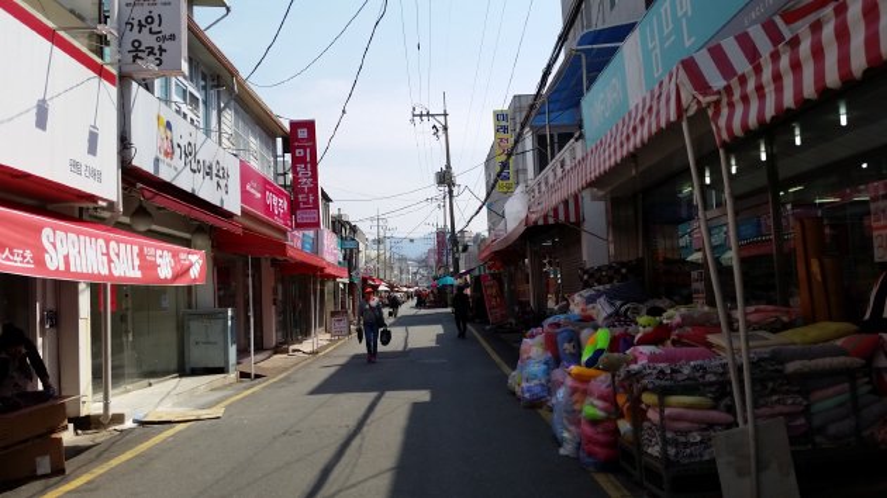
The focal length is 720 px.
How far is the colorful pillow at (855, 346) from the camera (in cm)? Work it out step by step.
Endpoints: (836, 343), (881, 343)
Actual size ≈ 32.2 cm
Size in the image = 881 - 836 = 45 px
Distance = focal length * actual size / size in the image = 720 * 32.2 / 45 = 515.2 cm
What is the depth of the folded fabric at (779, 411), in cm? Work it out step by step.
Endpoints: (755, 413), (804, 408)
Actual size ≈ 33.8 cm
Size in the image = sqrt((804 - 755)^2 + (413 - 408)^2) = 49 px
Distance = focal length * actual size / size in the image = 720 * 33.8 / 49 = 496.7 cm
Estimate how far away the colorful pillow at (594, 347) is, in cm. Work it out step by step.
Endpoints: (607, 327), (585, 367)
Actual size ≈ 44.0 cm
Size in the image = sqrt((607 - 585)^2 + (367 - 327)^2) = 46 px
Distance = focal length * actual size / size in the image = 720 * 44.0 / 46 = 688.7 cm
